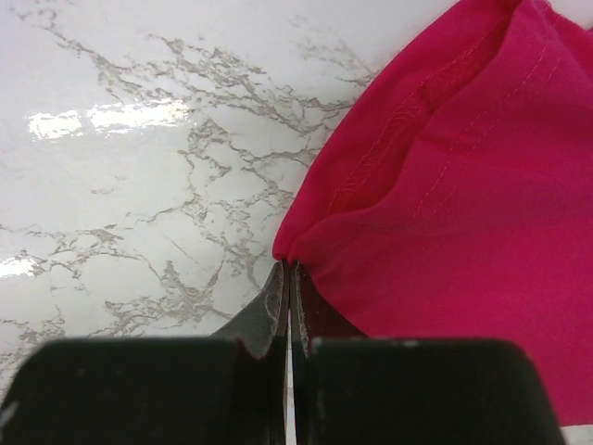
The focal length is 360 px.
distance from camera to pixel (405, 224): 14cm.
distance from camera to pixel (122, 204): 13cm.
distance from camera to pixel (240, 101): 12cm.
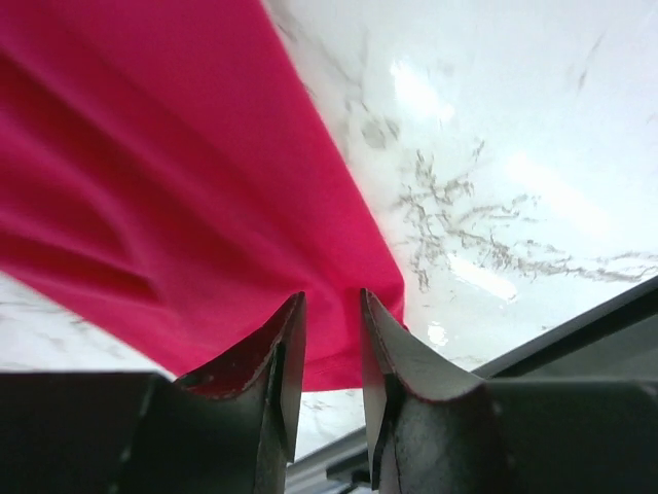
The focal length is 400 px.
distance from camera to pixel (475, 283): 21cm.
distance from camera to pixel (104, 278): 19cm.
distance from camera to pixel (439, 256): 19cm.
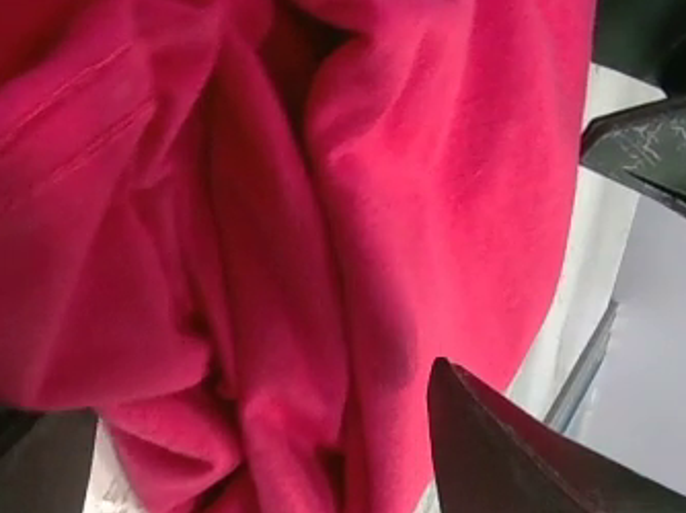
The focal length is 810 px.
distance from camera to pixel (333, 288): 13cm.
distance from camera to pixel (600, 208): 60cm.
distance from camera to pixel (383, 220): 13cm.
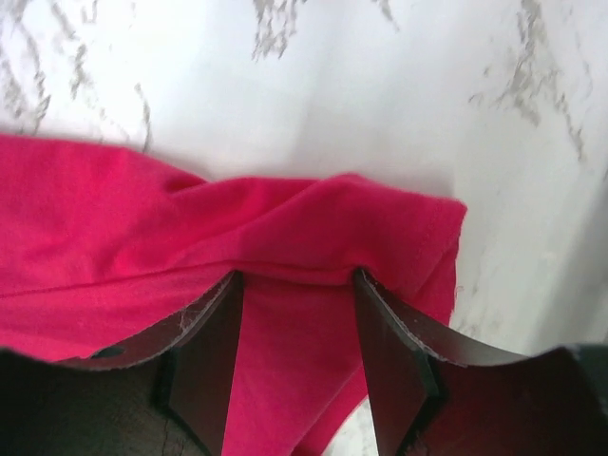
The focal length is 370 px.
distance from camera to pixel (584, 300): 17cm.
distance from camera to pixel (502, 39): 15cm.
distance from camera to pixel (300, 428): 16cm.
